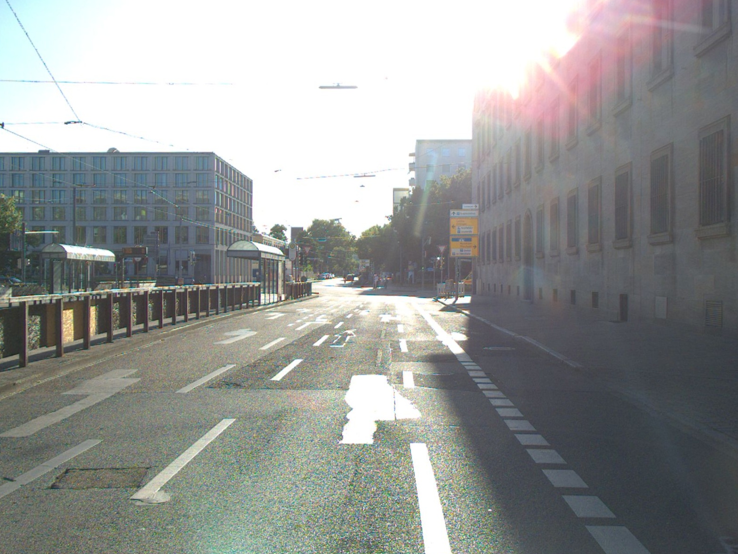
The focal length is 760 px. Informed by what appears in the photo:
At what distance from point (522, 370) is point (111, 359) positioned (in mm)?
7411

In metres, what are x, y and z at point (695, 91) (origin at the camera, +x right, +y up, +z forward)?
(7.86, 4.26, 18.32)

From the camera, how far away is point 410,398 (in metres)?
9.76

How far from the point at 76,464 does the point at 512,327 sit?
62.1ft

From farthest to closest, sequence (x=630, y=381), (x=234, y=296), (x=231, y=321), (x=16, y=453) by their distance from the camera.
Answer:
(x=234, y=296), (x=231, y=321), (x=630, y=381), (x=16, y=453)

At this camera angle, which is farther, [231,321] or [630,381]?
[231,321]

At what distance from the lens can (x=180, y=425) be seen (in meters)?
7.91

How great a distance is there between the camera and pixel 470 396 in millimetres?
9974

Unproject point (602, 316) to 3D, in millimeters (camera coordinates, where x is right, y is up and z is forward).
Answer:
(8042, -1292, 26204)

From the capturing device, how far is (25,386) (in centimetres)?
1021

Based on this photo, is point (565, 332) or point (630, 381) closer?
point (630, 381)

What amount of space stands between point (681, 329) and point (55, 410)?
1536 cm

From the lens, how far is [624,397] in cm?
1011

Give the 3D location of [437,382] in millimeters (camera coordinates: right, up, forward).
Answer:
(1021, -1507, 11388)

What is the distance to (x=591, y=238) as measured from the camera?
2745 centimetres

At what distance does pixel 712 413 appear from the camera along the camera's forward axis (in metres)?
8.78

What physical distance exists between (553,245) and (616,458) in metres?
28.1

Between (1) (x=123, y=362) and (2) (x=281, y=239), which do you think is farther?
(2) (x=281, y=239)

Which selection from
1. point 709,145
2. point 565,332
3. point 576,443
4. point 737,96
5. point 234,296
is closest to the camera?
point 576,443

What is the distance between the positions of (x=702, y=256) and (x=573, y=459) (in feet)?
42.6

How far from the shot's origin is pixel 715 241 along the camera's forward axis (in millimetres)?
17177

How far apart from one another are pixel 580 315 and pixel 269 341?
13.2 metres

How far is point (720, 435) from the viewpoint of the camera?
303 inches
